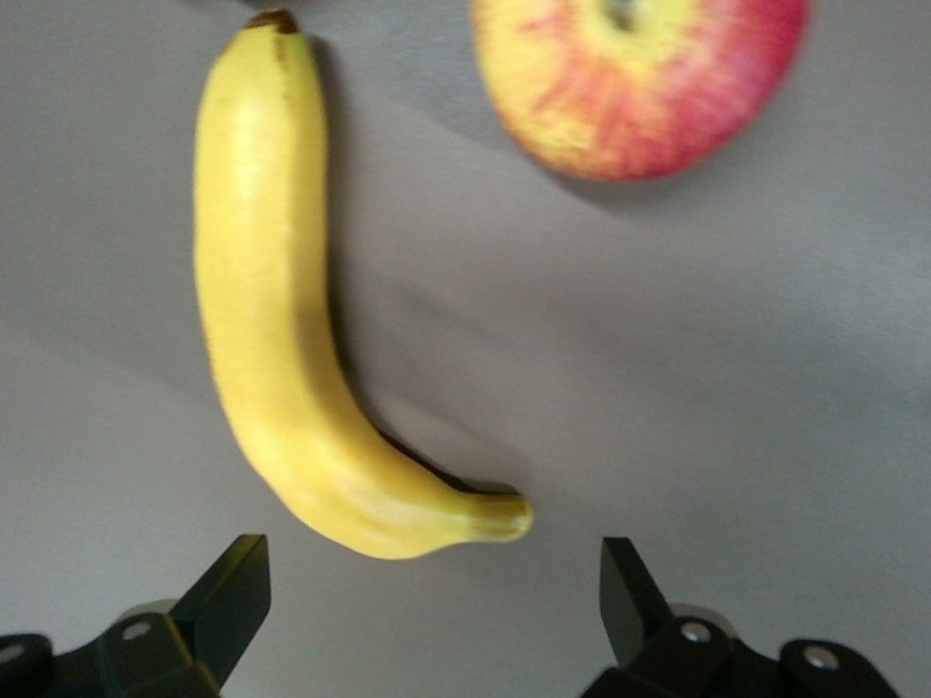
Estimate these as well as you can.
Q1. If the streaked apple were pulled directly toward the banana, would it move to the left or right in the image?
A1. Left.

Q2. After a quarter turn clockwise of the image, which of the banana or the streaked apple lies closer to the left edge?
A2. The banana.

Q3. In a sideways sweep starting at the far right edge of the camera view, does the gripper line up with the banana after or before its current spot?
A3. After.

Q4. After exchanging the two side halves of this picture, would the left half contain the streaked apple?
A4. Yes.

